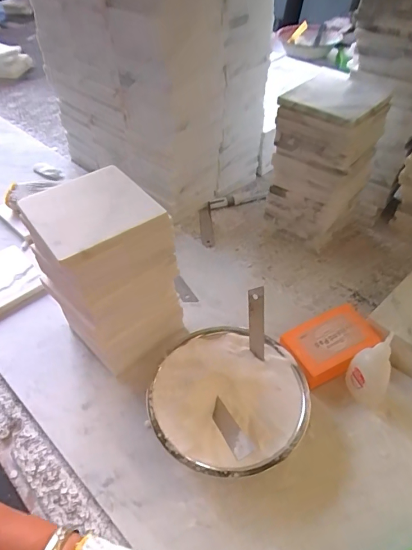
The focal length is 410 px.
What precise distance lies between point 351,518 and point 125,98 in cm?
56.1

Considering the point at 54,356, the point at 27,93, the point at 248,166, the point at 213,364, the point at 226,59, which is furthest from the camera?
the point at 27,93

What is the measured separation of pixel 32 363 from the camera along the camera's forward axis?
0.46m

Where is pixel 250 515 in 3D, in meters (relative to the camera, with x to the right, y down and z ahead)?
(0.039, 0.208, 0.351)

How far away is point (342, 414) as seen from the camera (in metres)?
0.41

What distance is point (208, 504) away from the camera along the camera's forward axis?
35.6 cm

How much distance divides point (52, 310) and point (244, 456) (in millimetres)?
298

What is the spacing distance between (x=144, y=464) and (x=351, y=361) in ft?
0.75

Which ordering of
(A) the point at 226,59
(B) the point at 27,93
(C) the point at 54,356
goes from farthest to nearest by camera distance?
1. (B) the point at 27,93
2. (A) the point at 226,59
3. (C) the point at 54,356

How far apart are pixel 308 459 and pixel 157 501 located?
5.67 inches

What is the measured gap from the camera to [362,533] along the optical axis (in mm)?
339

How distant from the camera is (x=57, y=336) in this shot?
1.581ft

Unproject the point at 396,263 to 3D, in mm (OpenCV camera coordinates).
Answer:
(268, -16, 573)

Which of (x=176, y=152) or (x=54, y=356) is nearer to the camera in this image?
(x=54, y=356)

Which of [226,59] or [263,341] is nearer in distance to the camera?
[263,341]

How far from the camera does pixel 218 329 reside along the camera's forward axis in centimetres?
44.2

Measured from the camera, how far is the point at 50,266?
0.39 metres

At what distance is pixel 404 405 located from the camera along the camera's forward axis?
1.373 ft

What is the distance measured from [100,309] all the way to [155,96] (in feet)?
1.05

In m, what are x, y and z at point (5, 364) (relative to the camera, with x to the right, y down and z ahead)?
(-0.227, 0.102, 0.460)

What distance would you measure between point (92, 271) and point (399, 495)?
0.33 m

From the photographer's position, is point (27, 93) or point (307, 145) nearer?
point (307, 145)

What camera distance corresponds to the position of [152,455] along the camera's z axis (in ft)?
1.27
